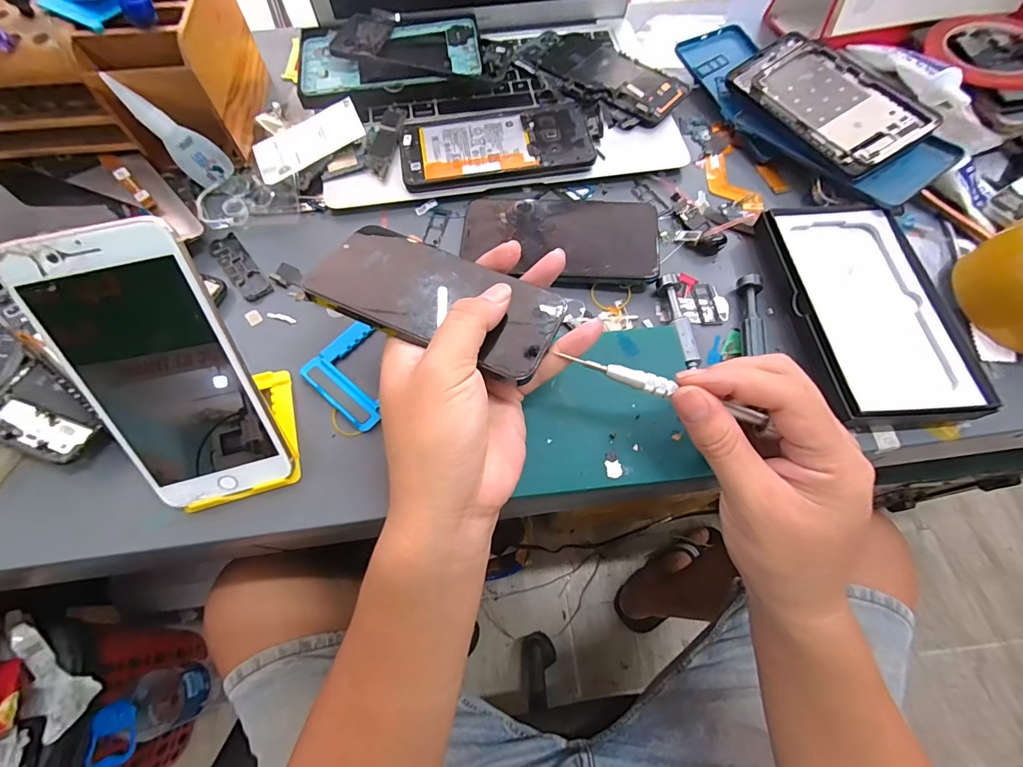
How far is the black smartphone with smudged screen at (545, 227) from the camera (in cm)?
34.6
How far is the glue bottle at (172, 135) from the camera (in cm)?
35.0
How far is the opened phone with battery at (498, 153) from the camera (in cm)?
38.6
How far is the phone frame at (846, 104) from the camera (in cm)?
37.7
